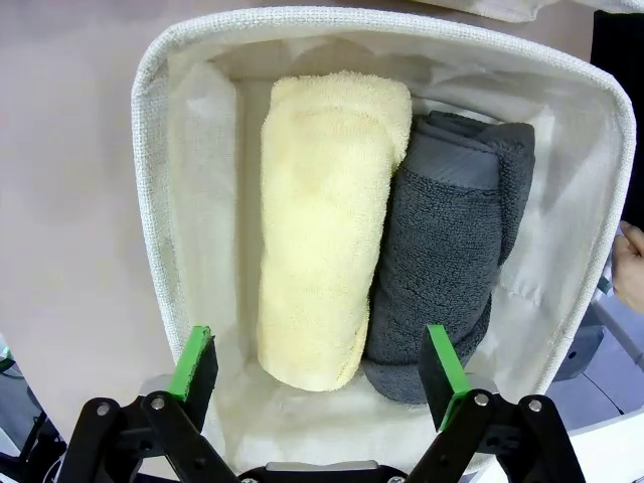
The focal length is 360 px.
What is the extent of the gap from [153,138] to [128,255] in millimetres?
182

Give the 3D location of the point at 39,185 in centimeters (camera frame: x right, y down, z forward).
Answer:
(-24.0, -5.3, 23.8)

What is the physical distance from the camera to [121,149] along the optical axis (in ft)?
0.758

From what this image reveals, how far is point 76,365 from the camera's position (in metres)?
0.334

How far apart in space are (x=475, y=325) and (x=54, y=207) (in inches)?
13.42

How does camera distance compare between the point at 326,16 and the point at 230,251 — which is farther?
the point at 230,251

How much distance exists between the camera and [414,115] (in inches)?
8.62

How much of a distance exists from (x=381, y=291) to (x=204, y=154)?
0.134 metres

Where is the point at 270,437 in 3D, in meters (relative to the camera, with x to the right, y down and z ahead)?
(-0.040, 0.143, 0.248)

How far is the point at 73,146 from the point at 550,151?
1.119ft

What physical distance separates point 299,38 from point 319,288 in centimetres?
13.2

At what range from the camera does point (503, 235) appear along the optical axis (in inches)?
7.65

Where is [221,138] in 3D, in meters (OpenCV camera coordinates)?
(-0.062, -0.068, 0.211)

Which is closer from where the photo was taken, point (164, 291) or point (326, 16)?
point (326, 16)

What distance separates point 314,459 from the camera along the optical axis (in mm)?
234

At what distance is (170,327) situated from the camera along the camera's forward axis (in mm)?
156

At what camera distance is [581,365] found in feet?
3.633

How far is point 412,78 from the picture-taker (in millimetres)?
200

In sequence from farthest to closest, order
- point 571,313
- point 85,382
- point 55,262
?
point 85,382
point 55,262
point 571,313

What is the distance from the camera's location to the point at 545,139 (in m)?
0.200

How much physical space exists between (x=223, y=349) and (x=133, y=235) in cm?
11.5

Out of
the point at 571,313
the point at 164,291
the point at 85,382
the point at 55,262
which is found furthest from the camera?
the point at 85,382

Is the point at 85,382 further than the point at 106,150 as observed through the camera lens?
Yes
